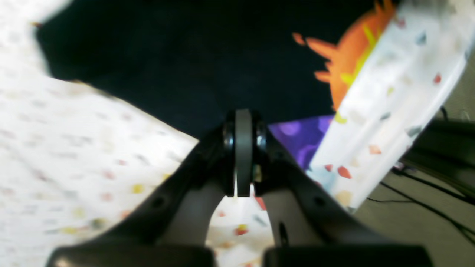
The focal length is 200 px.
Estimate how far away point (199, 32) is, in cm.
17.2
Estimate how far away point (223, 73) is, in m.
0.175
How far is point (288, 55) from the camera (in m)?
0.166
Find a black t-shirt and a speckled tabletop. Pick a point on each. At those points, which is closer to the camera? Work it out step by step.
Black t-shirt: pixel (192, 70), depth ~ 17.7 cm
Speckled tabletop: pixel (390, 107), depth ~ 15.1 cm
Comparison: 15.1 < 17.7
Closer: speckled tabletop
